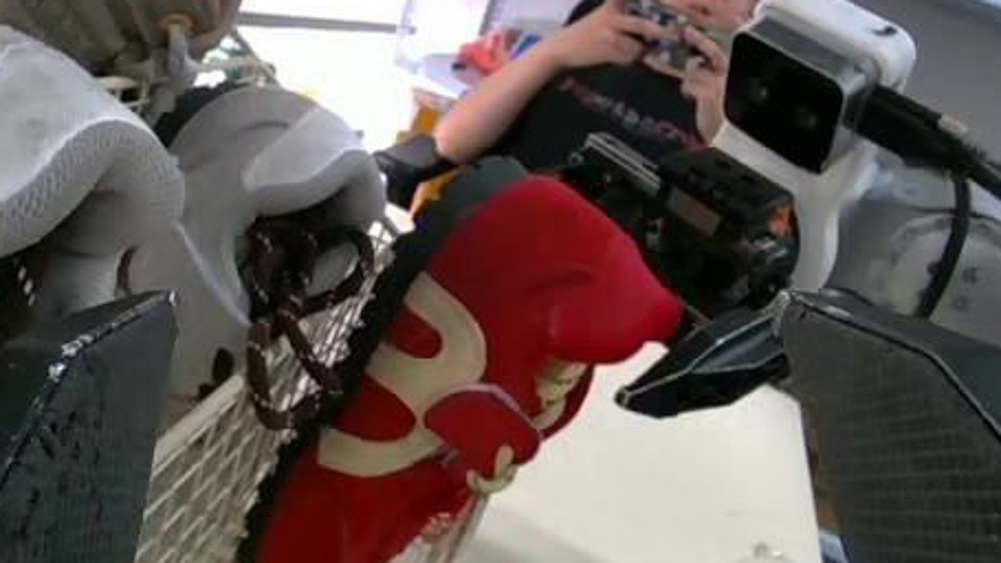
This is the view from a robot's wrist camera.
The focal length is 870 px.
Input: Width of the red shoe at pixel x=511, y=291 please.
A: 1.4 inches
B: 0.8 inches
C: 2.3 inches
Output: C
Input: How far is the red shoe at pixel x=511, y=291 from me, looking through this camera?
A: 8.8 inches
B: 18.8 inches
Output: A
